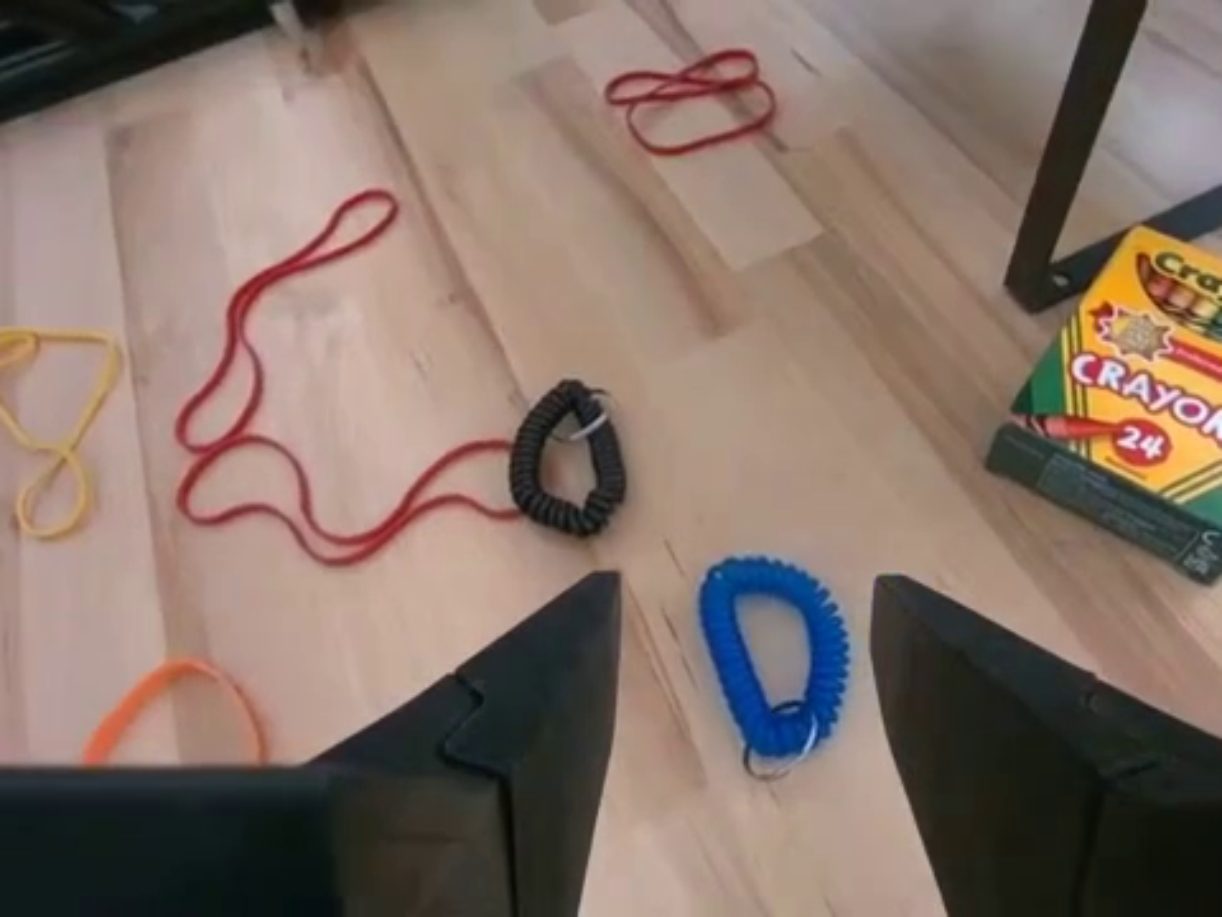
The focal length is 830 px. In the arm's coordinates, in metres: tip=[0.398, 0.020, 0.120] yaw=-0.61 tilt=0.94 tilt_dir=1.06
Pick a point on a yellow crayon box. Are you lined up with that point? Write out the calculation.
Yellow crayon box: pixel (1179, 396)
Where the gripper would land if lowered straight down: (792, 798)
Gap right in the picture ~ 0.120 m
Gap up in the picture ~ 0.102 m
Picture right, in the arm's axes = (cos(yaw), sin(yaw)) = (cos(-0.61), sin(-0.61)) = (0.820, -0.573)
Picture up, in the arm's axes = (-sin(yaw), cos(yaw)) = (0.573, 0.820)
Move = gap right * picture right + gap up * picture up = 0.120 * (0.820, -0.573) + 0.102 * (0.573, 0.820) = (0.157, 0.015) m
Target = tip + move = (0.398, 0.020) + (0.157, 0.015) = (0.555, 0.035) m
Length of the move = sqrt(0.157**2 + 0.015**2) = 0.158 m
Lined up (within 0.02 m)? 0.158 >= 0.02, so no
